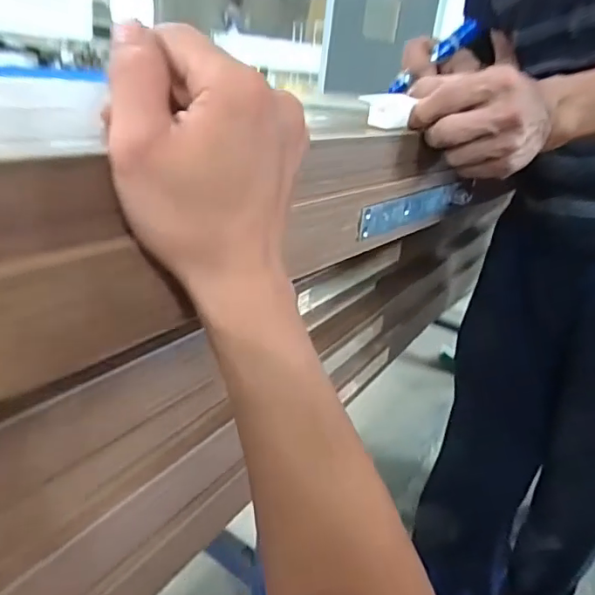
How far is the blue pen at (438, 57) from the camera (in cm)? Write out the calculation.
Opposite edges: (391, 93), (479, 23)
Actual span across the line of sight ≈ 12.0 cm
Apparent span = √((479 - 391)² + (93 - 23)²) = 112 px
Focal length ≈ 540 px
Distance = focal length · actual span / apparent span = 540 · 12.0 / 112 = 57.9 cm
